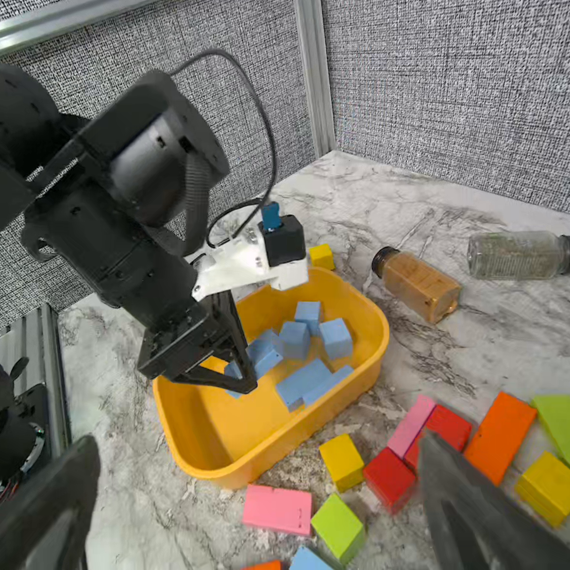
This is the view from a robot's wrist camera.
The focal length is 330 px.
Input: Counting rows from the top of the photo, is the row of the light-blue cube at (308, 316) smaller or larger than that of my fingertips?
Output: The row number is smaller for the light-blue cube at (308, 316).
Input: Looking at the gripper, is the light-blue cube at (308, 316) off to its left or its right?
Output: I'd say right.
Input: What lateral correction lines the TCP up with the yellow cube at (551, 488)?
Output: 0.213 m right, roughly.
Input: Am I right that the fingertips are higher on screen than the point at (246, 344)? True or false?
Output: False.
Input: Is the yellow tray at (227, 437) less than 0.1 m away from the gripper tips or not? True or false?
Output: false
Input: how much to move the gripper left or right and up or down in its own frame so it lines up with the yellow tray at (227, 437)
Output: It's 0.037 m left and 0.230 m down.
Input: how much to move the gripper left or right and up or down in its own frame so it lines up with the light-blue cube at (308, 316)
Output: Go 0.060 m right and 0.148 m down.
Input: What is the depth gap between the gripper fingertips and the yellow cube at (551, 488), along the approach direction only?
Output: It's 0.086 m.
